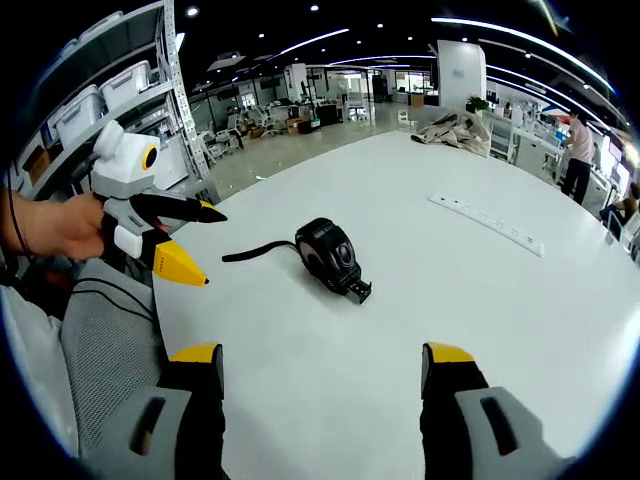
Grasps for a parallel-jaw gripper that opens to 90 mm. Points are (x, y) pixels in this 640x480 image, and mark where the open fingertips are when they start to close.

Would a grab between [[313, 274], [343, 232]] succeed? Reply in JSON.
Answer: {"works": true}

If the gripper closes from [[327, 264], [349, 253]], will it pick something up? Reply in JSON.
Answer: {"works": false, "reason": "too_narrow"}

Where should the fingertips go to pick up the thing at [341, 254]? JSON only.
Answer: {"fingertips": [[300, 262], [350, 237]]}

